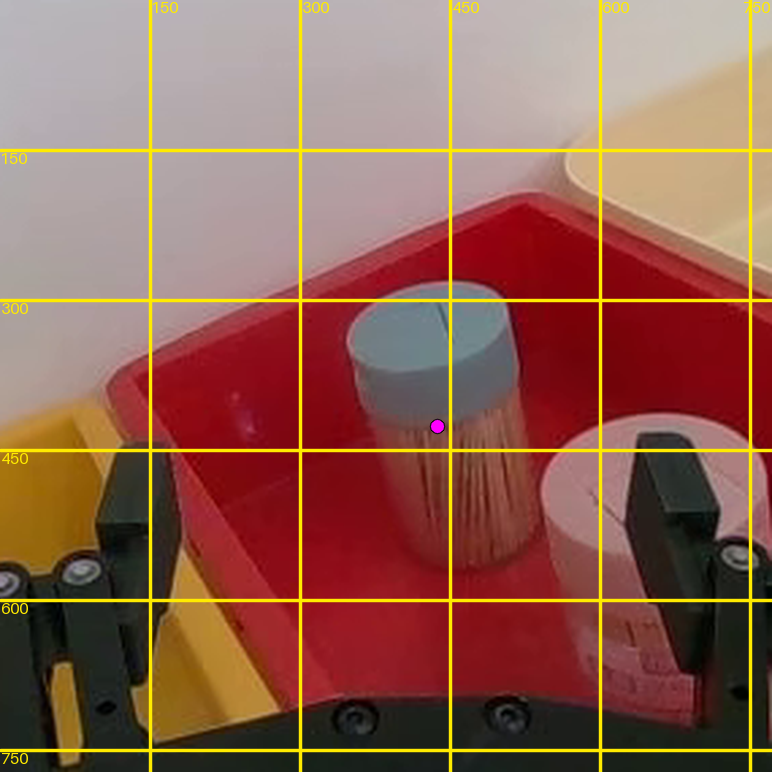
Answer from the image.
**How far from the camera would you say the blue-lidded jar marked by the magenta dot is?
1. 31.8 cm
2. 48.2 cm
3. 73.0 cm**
1.

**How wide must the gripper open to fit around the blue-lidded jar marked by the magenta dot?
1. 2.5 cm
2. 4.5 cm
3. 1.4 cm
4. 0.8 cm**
2.

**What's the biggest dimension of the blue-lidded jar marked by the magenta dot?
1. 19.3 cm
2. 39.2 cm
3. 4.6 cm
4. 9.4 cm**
4.

